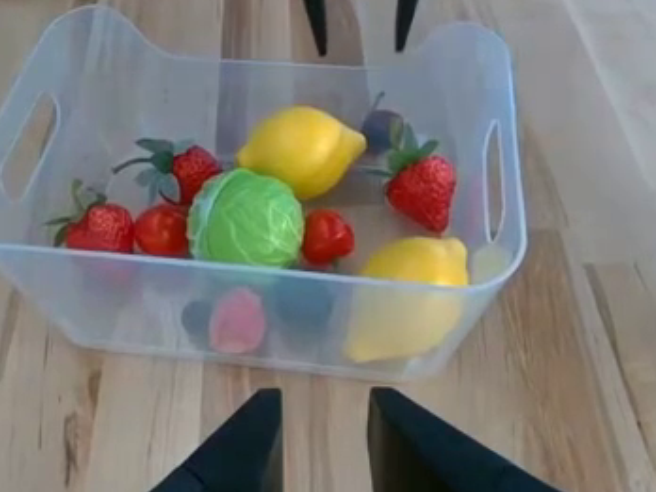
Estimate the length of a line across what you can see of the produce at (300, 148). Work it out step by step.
Actual size ~ 4.7 cm
Endpoints: (257, 125), (343, 172)
Size in pixels = sqrt((343 - 257)**2 + (172 - 125)**2) = 98 px
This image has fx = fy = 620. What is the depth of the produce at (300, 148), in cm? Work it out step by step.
Distance from the camera = focal length * actual size / size in pixels = 620 * 4.7 / 98 = 29.7 cm
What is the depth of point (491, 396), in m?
0.254
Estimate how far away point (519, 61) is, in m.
0.370
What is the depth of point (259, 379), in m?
0.263
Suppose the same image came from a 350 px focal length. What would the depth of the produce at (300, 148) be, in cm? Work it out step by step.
Distance from the camera = focal length * actual size / size in pixels = 350 * 4.7 / 98 = 16.8 cm
